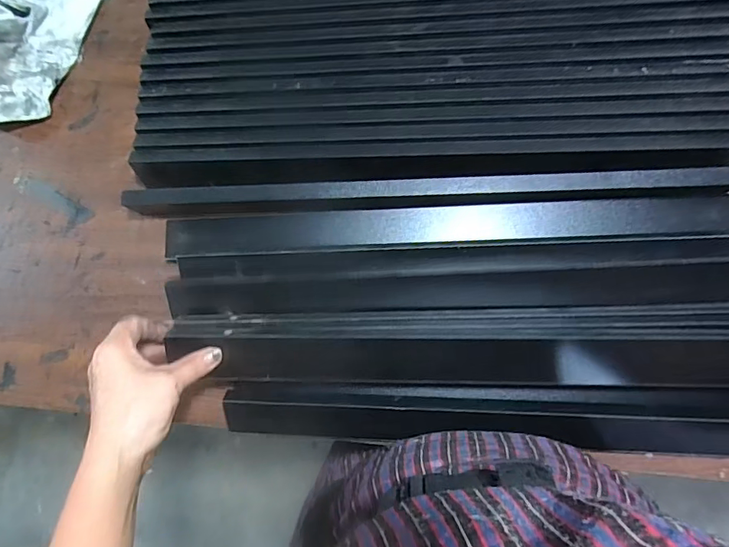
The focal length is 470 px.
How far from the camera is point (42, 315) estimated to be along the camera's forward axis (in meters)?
0.487

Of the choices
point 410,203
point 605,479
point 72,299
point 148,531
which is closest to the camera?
point 605,479

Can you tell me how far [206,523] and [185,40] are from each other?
1.403m

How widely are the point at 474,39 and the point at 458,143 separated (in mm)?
99

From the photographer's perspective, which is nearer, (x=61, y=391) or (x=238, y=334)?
(x=238, y=334)

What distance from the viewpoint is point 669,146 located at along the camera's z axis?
16.46 inches

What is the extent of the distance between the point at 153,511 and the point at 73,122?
4.332 feet

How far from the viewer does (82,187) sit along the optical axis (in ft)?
1.630

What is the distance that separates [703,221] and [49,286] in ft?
2.130

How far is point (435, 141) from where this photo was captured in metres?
0.440

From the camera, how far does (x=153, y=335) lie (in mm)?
400

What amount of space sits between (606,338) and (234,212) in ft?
1.166

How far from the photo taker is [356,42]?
1.478 ft

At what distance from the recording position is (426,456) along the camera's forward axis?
36.2 cm

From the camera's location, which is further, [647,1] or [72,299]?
[72,299]

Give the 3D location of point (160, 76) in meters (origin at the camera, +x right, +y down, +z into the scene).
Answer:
(-0.203, -0.195, 0.456)

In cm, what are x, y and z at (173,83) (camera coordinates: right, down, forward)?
(-18.9, -18.8, 45.5)

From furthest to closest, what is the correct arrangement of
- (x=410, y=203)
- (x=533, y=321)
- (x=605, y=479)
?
(x=410, y=203)
(x=533, y=321)
(x=605, y=479)

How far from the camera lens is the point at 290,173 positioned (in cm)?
45.4

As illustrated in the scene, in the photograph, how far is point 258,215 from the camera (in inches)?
18.59

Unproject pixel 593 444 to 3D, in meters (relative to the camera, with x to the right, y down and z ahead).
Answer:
(0.195, 0.146, 0.406)

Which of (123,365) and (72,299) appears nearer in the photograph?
(123,365)

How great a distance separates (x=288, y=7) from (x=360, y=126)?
0.144 meters
